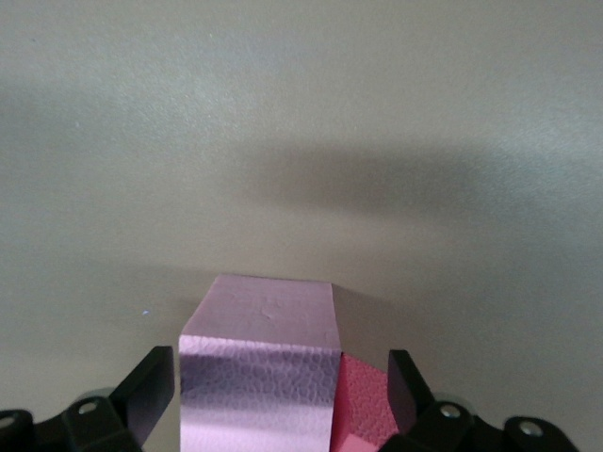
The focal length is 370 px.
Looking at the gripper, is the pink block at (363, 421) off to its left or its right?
Looks like right.
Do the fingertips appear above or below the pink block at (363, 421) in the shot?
In the shot, the fingertips are above the pink block at (363, 421).
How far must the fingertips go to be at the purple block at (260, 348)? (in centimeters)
Something like 3.6cm.
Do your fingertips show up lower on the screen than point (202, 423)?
No.
